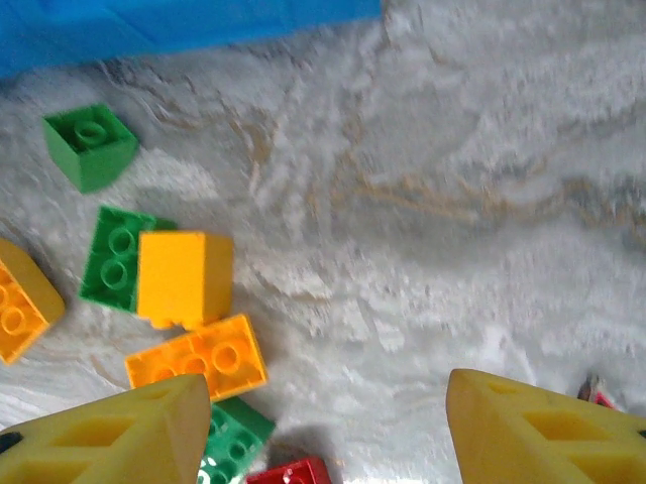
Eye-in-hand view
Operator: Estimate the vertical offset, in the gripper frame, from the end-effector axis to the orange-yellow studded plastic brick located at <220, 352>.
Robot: 2.0 in down
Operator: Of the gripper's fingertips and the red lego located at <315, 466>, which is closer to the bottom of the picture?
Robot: the red lego located at <315, 466>
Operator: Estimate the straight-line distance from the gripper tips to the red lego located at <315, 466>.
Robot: about 4.1 in
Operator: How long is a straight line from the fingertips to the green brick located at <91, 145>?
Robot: about 7.1 in
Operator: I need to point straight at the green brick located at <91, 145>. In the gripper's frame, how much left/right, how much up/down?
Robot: 4.7 in left and 1.2 in up
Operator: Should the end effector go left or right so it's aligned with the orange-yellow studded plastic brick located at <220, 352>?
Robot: left
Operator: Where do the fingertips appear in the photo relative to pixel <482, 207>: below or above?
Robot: below
